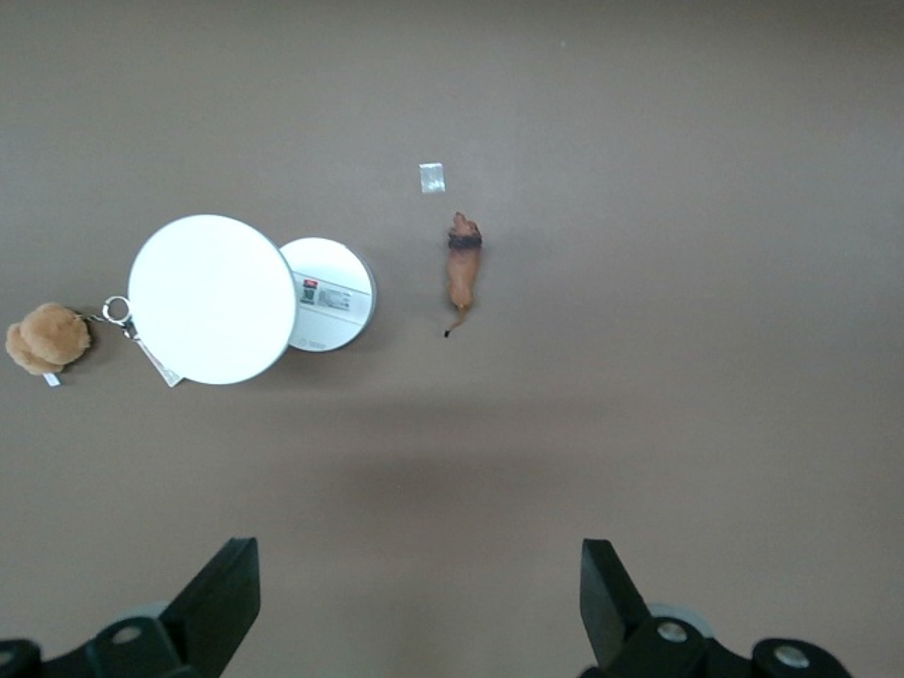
> What is the lion statue located at <462, 269>'s position relative to the fingertips, in the tool frame?
1.6 cm right, 10.4 cm up, 39.5 cm forward
